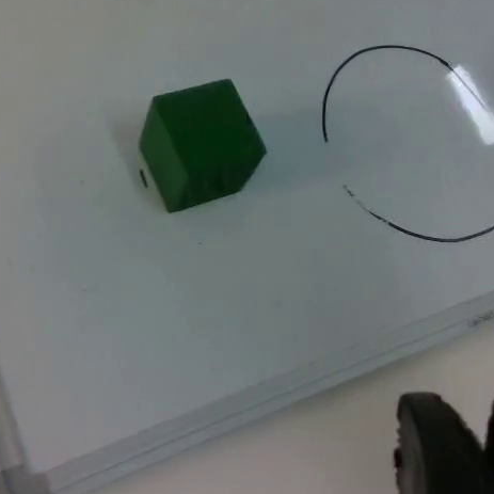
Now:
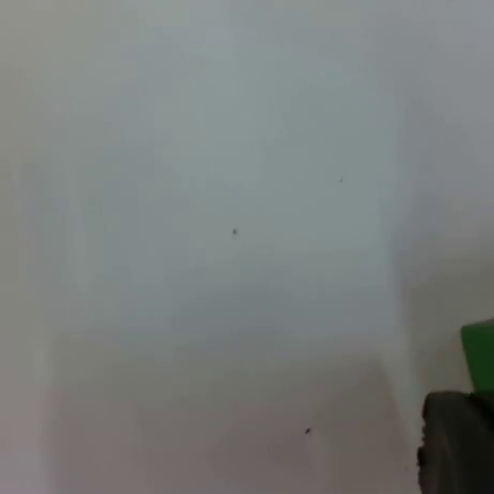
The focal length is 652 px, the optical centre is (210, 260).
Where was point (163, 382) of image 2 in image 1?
[24, 175]
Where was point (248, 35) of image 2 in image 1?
[39, 61]
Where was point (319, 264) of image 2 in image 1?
[80, 132]
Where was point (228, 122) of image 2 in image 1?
[36, 89]
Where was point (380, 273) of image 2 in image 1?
[105, 133]
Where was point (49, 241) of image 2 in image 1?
out of view
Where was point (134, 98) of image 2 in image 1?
out of view
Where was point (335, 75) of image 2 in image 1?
[76, 70]
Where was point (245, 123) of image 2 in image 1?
[43, 89]
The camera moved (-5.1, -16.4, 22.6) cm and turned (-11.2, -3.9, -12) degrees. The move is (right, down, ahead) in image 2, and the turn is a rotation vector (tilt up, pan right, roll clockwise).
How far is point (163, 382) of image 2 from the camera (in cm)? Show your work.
Match in image 1: (24, 175)
Lens distortion: small
Without the rotation = (24, 175) rotated by (11.2, 3.9, 12) degrees = (99, 9)
Shift in y = 9 - 382 = -373 px
Pixels from centre = 9 - 260 = -251 px
Depth = (focal length * move down - pixels from centre * move ahead) / shift = (652 * (-16.4) - (-251) * 22.6) / (-373) = (-10692.8 - (-5672.6)) / (-373) = -5020.2 / (-373) = 13.5 cm
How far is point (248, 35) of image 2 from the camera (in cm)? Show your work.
Match in image 1: (39, 61)
Lens distortion: small
Without the rotation = (39, 61) rotated by (11.2, 3.9, 12) degrees = (135, -115)
Shift in y = -115 - 35 = -150 px
Pixels from centre = -115 - 260 = -375 px
Depth = (focal length * move down - pixels from centre * move ahead) / shift = (652 * (-16.4) - (-375) * 22.6) / (-150) = (-10692.8 - (-8475)) / (-150) = -2217.8 / (-150) = 14.8 cm
